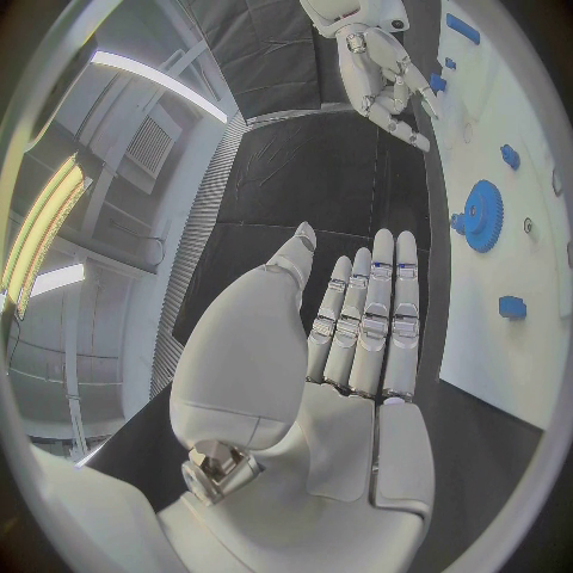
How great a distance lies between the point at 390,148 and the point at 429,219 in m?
0.361

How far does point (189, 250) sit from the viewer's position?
44.90 inches

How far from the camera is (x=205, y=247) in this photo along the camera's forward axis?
1030 millimetres

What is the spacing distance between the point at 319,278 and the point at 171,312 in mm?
1175

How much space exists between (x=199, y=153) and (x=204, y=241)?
0.981 metres

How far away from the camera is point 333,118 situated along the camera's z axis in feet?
2.541

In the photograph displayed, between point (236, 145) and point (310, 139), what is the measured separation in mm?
716

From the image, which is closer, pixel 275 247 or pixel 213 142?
pixel 275 247

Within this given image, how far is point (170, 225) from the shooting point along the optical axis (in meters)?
1.279

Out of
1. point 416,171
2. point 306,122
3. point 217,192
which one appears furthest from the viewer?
point 217,192

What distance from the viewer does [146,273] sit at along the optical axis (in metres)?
1.266

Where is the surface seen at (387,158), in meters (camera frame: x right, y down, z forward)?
(0.493, -0.520, 0.618)

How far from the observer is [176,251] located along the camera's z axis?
1.220 m

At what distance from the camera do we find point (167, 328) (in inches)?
42.35

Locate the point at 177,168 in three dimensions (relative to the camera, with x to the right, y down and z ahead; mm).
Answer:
(-1231, -1051, 1343)

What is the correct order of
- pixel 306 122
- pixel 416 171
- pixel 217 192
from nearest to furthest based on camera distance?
pixel 416 171
pixel 306 122
pixel 217 192

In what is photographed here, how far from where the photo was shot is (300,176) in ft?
2.615

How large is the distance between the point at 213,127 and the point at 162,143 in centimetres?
60.3

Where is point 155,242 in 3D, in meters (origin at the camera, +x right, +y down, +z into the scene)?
(-1.353, -0.365, 1.287)

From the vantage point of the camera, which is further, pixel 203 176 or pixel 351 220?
pixel 203 176

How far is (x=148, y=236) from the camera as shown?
4.292 ft

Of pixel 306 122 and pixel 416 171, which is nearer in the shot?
pixel 416 171

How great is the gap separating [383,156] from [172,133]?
2144 mm
